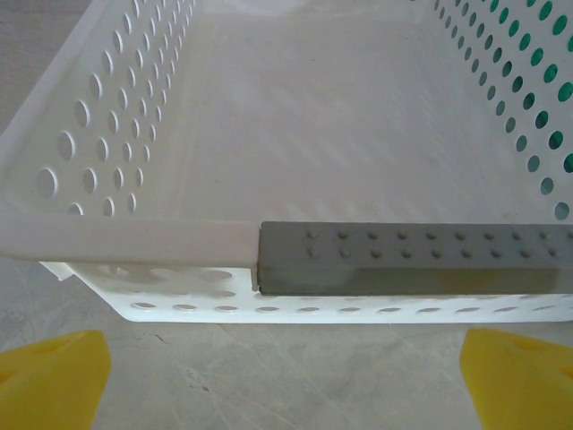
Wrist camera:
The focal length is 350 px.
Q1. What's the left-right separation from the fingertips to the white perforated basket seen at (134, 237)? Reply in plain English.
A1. To be in line with the white perforated basket seen at (134, 237), the fingertips should slide 3.1cm to the left.

